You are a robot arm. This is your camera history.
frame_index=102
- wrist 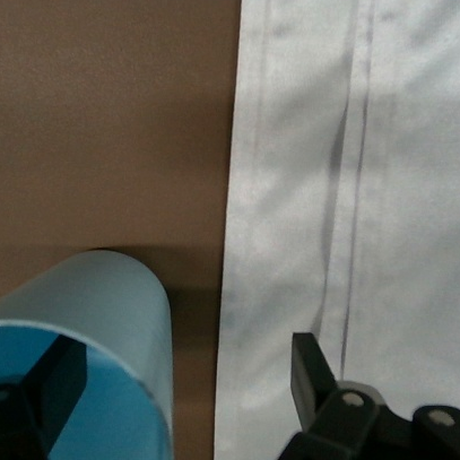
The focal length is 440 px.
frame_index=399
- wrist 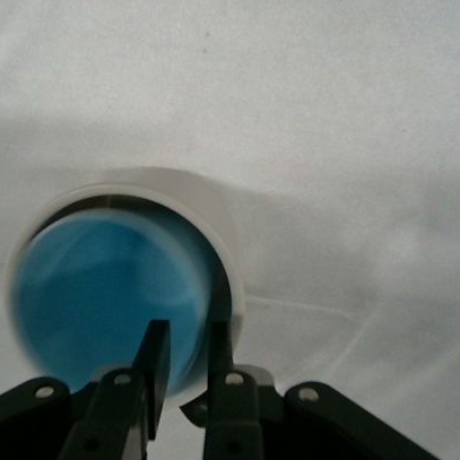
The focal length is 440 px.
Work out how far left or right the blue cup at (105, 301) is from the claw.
1.3 inches to the left, roughly.
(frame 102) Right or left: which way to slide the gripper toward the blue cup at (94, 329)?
Left, I think.
